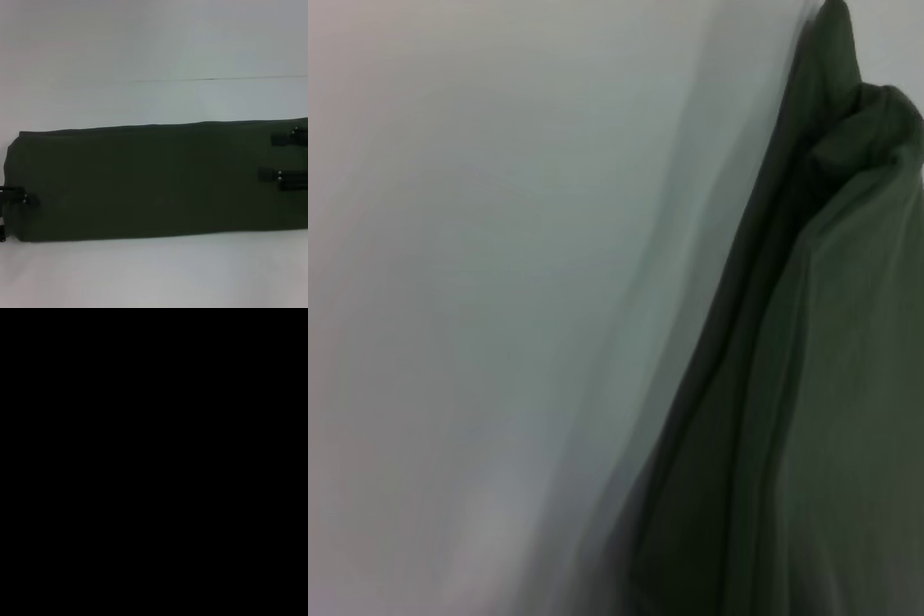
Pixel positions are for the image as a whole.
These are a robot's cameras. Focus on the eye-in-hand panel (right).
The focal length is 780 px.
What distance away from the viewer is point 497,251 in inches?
5.68

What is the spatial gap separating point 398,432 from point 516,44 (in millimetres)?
73

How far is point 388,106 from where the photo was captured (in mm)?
125

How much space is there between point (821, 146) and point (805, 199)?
0.052 ft

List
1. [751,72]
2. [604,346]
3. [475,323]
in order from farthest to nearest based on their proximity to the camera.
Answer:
[751,72] > [604,346] > [475,323]

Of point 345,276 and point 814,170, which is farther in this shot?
point 814,170

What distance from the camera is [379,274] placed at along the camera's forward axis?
12.5 centimetres

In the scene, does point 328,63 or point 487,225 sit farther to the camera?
point 487,225

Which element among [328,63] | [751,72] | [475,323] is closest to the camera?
[328,63]

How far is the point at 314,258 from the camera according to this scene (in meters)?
0.116

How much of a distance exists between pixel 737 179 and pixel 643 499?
89mm

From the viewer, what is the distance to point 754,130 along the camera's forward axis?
0.218m

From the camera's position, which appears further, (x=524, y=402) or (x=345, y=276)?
(x=524, y=402)

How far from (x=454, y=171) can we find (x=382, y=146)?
0.049 feet

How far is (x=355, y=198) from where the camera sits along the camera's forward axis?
121 mm

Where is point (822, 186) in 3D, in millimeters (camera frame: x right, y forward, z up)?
(59, 224, 35)

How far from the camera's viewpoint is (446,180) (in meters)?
0.134

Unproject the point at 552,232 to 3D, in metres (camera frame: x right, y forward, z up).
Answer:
(-0.013, 0.156, 0.015)

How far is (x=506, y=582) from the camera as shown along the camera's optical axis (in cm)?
15.0

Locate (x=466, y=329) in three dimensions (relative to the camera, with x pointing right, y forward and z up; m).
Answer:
(-0.027, 0.139, -0.004)

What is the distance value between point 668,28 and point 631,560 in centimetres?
12.4

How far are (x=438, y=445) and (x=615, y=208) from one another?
0.215ft

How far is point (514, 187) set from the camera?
0.481ft
